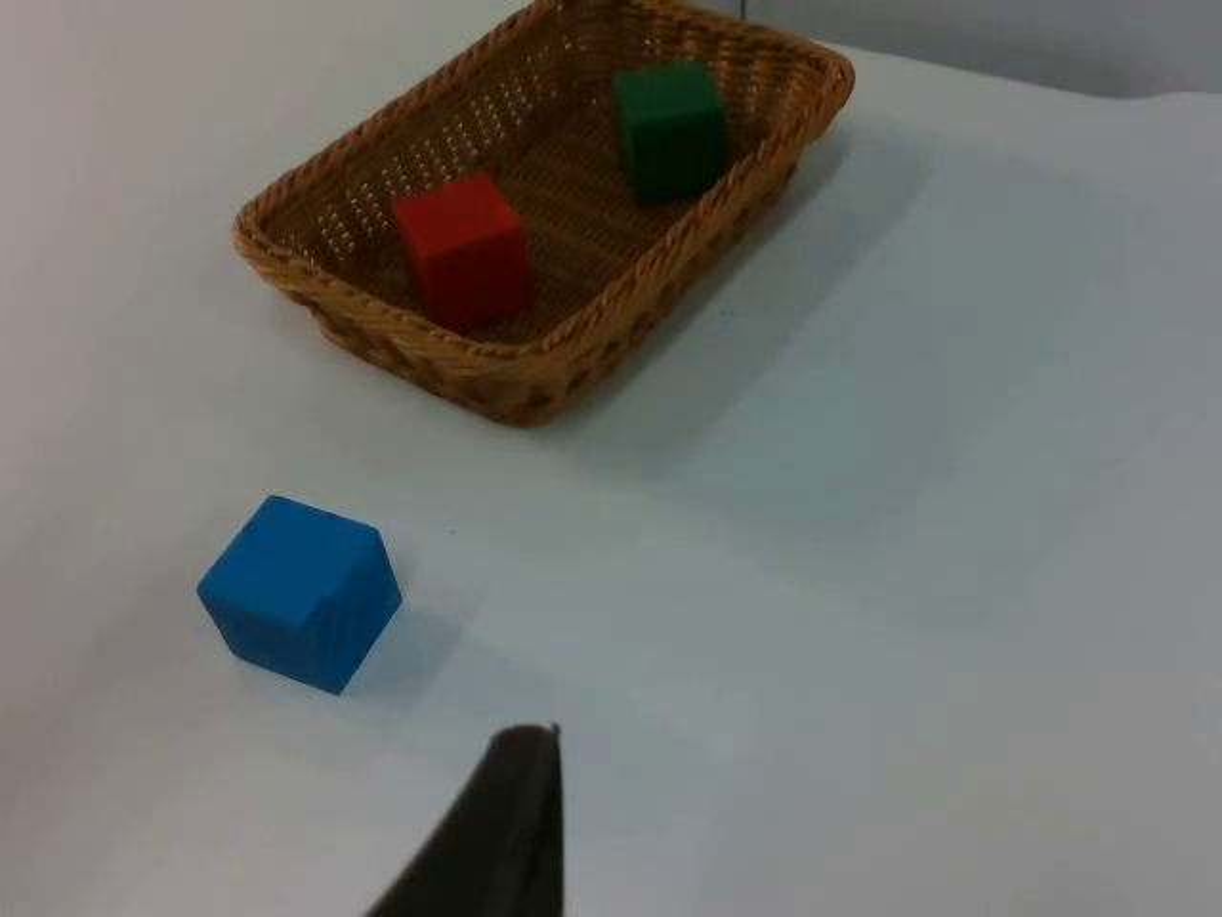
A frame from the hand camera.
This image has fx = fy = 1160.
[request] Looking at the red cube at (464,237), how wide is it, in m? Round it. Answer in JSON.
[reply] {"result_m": 0.05}
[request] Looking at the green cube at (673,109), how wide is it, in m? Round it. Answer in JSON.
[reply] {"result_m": 0.05}
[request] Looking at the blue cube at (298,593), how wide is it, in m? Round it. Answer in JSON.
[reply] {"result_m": 0.07}
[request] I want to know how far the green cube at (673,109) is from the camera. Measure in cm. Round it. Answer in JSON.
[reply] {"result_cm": 58}
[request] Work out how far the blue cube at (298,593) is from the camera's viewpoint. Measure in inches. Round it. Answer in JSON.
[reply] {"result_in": 17}
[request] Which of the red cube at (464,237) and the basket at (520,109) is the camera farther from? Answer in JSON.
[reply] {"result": "basket"}
